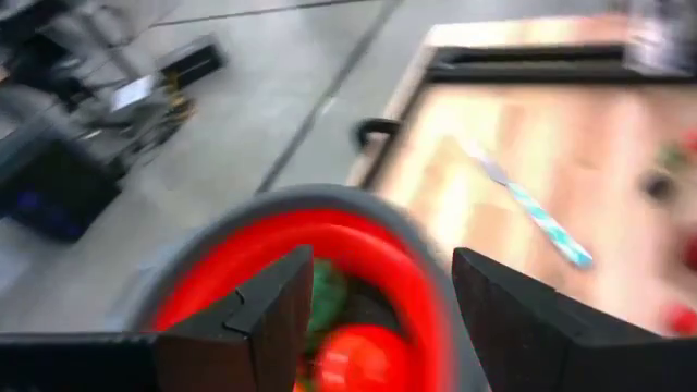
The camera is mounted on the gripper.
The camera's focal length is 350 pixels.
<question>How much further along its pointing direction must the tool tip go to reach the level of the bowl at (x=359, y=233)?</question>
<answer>10.3 cm forward.</answer>
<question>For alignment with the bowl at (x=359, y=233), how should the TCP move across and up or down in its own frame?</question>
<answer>0.5 cm left / 4.0 cm down.</answer>
